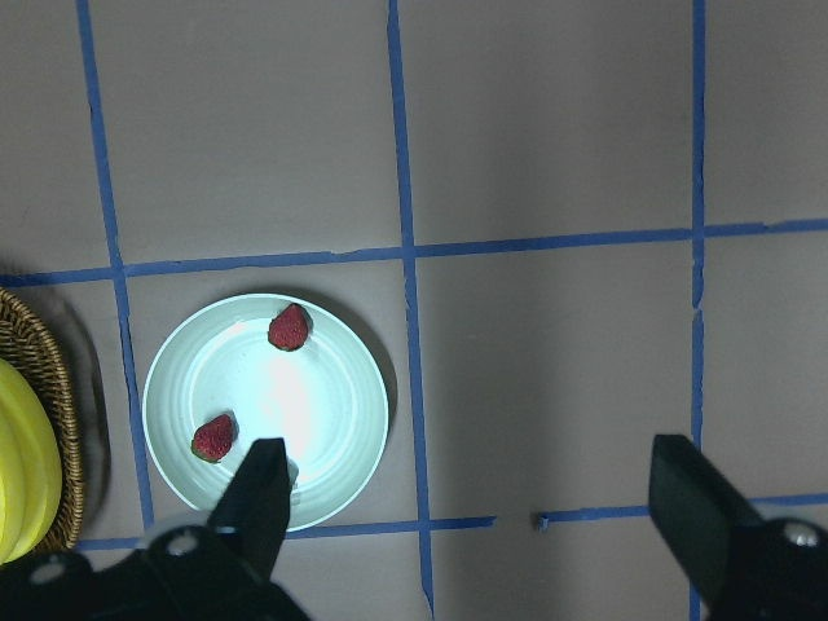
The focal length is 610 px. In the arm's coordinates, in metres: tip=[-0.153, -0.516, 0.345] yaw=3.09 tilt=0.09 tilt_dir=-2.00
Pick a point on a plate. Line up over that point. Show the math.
Plate: pixel (329, 388)
Spot straight below the gripper: (434, 305)
Offset right in the image ≈ -0.089 m
Offset up in the image ≈ -0.068 m
Image right, in the arm's axes = (cos(yaw), sin(yaw)) = (cos(3.09), sin(3.09)) = (-0.999, 0.052)
Image up, in the arm's axes = (-sin(yaw), cos(yaw)) = (-0.052, -0.999)
Move = offset right × image right + offset up × image up = -0.089 × (-0.999, 0.052) + (-0.068) × (-0.052, -0.999) = (0.092, 0.063) m
Target = tip + move = (-0.153, -0.516) + (0.092, 0.063) = (-0.061, -0.453) m
Length of the move = √(0.092² + 0.063²) = 0.112 m
Lined up to begin with (within 0.02 m)? 0.112 ≥ 0.02, so no
